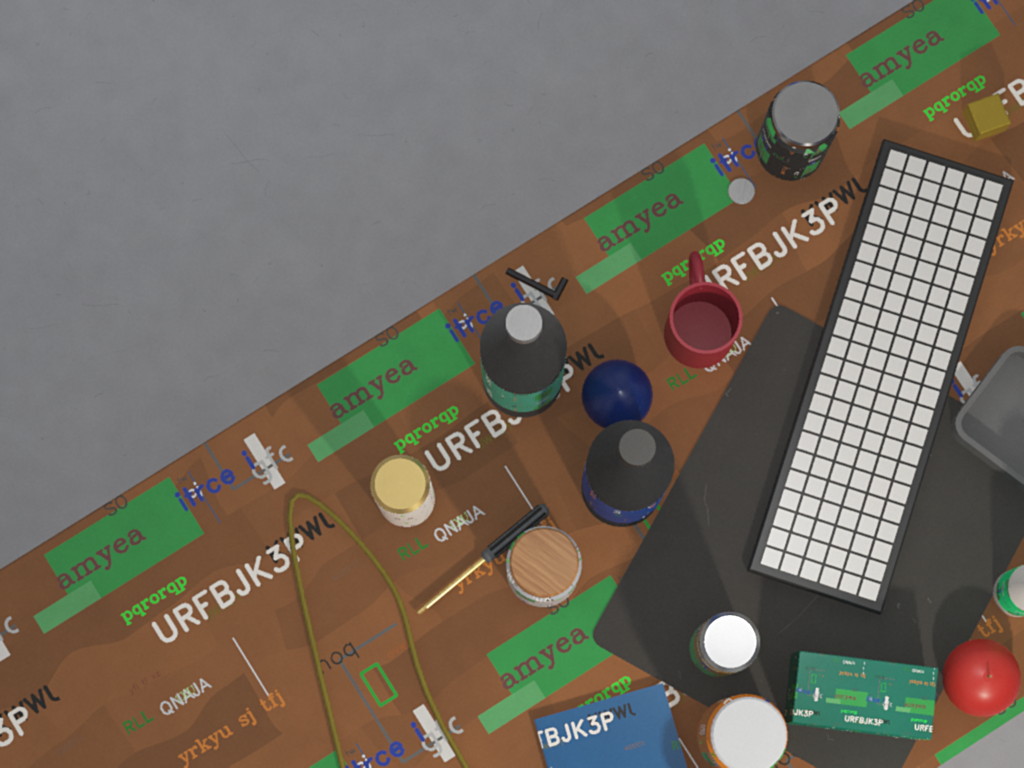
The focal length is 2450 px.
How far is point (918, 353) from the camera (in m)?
2.300
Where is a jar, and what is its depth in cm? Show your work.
Pixel: (543, 566)
Edges: (544, 526), (544, 606)
Size in pixels = 606 - 526 = 80 px
Real size: about 7.3 cm
Distance from the camera = focal length * real size / size in pixels = 2450 * 7.3 / 80 = 223.6 cm
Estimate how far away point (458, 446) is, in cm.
230.6
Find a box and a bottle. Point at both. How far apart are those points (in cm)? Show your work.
Box: at (861, 695), depth: about 219.9 cm
Bottle: at (523, 359), depth: about 208.6 cm
Offset in the image plane: about 42.8 cm
Depth offset = 219.9 - 208.6 = 11.3 cm
Straight-line distance = sqrt(offset in the image plane^2 + depth offset^2) = sqrt(42.8^2 + 11.3^2) = 44.3 cm
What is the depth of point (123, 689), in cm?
227.2
